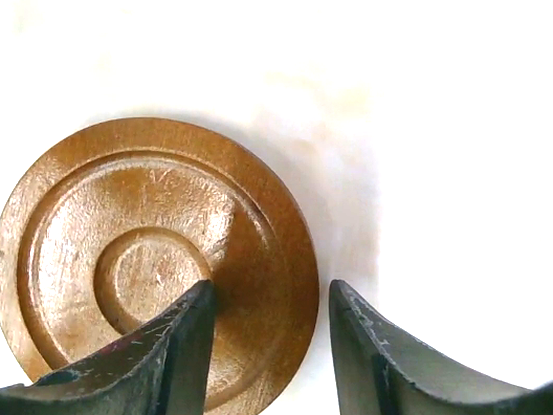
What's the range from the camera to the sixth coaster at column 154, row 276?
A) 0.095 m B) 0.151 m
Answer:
B
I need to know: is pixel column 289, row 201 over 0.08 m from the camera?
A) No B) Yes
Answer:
B
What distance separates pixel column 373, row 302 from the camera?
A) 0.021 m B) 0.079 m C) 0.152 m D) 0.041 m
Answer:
C
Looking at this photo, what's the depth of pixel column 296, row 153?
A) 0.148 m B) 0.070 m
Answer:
A
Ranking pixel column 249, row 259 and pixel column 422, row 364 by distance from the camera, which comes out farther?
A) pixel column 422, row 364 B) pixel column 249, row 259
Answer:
B
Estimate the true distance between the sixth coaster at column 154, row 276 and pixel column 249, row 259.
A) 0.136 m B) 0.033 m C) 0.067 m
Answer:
B
